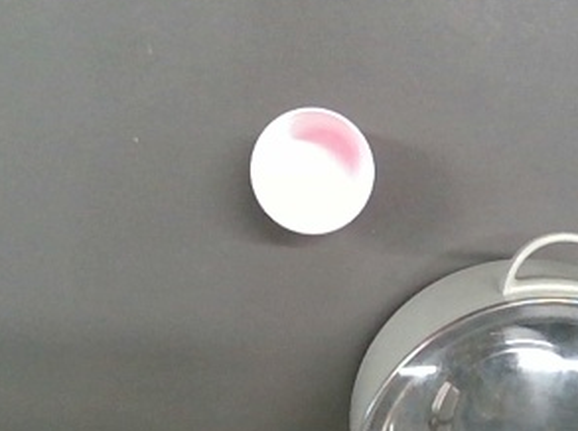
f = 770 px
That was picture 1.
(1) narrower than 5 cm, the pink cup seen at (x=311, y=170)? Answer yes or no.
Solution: No
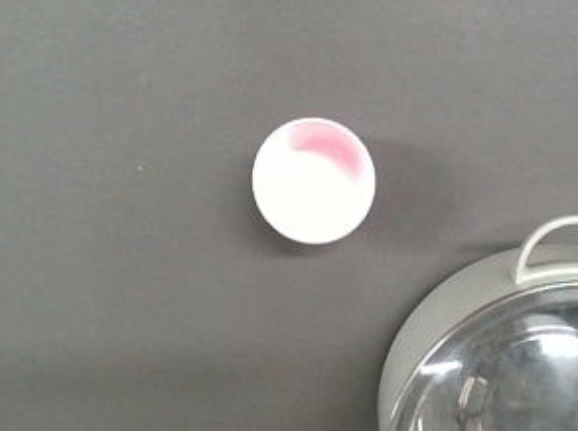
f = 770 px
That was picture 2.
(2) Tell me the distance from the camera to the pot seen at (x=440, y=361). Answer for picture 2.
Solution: 45.5 cm
